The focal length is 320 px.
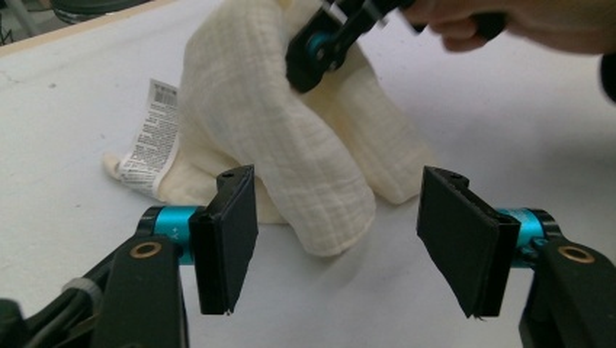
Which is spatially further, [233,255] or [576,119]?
[576,119]

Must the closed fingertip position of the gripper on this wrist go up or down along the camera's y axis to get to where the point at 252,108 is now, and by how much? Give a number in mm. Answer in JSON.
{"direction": "up", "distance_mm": 39}

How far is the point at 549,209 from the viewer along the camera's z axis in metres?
0.198

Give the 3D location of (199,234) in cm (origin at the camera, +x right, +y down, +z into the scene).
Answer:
(-2.5, 1.4, 7.1)

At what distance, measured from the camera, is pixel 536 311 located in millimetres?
67

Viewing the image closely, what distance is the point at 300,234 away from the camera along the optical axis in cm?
16.3

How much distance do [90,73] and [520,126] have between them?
38.6 centimetres

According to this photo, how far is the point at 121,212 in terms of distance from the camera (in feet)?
0.633

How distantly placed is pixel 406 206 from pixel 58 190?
22.4cm

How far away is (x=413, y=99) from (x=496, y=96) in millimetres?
75

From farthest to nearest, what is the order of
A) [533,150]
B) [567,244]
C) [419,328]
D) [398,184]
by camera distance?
1. [533,150]
2. [398,184]
3. [419,328]
4. [567,244]

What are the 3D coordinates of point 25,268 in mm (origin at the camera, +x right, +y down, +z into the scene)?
(-152, 51, 168)

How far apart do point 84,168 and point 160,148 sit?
0.052 metres

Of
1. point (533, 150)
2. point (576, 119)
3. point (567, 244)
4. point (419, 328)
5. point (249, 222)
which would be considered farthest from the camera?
point (576, 119)

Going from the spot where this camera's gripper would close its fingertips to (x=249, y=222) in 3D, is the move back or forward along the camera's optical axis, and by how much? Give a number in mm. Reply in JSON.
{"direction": "back", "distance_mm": 21}

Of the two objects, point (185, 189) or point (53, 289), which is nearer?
point (53, 289)

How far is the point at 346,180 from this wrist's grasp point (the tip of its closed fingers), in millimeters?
47

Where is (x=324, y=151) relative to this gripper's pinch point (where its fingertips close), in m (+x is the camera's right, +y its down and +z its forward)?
(-0.002, -0.018, 0.039)

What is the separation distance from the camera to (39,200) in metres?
0.199

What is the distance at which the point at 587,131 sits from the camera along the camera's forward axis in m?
0.248

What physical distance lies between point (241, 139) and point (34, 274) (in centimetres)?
13.3

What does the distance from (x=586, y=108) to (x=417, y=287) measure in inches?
9.38

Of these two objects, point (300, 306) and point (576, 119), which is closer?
point (300, 306)

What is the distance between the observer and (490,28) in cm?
19.8

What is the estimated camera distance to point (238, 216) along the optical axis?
0.275ft

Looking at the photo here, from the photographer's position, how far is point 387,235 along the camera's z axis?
0.604 ft

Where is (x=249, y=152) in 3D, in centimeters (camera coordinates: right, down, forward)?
(-3.0, -1.1, 15.9)
